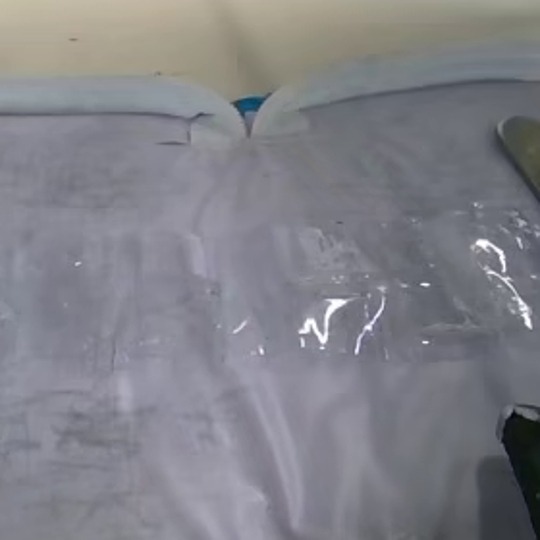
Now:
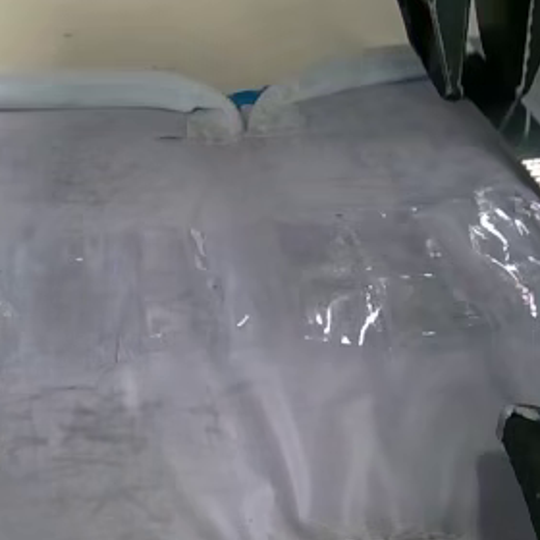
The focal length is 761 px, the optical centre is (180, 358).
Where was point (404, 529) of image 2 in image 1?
[396, 539]
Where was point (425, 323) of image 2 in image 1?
[422, 332]
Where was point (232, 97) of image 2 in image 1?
[236, 103]
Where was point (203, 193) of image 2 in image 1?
[203, 200]
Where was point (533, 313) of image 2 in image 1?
[530, 325]
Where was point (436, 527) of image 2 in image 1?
[429, 537]
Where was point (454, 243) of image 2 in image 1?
[453, 254]
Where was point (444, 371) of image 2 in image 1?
[440, 380]
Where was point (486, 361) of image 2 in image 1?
[483, 371]
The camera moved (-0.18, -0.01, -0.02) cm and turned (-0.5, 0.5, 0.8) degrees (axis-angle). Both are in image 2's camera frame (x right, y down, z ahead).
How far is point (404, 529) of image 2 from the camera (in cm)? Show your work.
In image 1: (396, 539)
Lens distortion: small
Without the rotation = (396, 539) rotated by (0.5, -0.5, -0.8) degrees = (391, 529)
Disparity in x = 391 - 404 = -13 px
Pixels from centre = 391 - 180 = 211 px
Depth = (focal length · move right - pixels from centre · move ahead) / disparity = (761 · (-0.18) - 211 · (-0.02)) / (-13) = (-136.98 - (-4.22)) / (-13) = -132.76 / (-13) = 10.2 cm
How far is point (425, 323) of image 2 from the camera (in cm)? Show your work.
In image 1: (422, 332)
Lens distortion: small
Without the rotation = (422, 332) rotated by (0.5, -0.5, -0.8) degrees = (414, 322)
Disparity in x = 414 - 425 = -11 px
Pixels from centre = 414 - 180 = 234 px
Depth = (focal length · move right - pixels from centre · move ahead) / disparity = (761 · (-0.18) - 234 · (-0.02)) / (-11) = (-136.98 - (-4.68)) / (-11) = -132.3 / (-11) = 12.0 cm
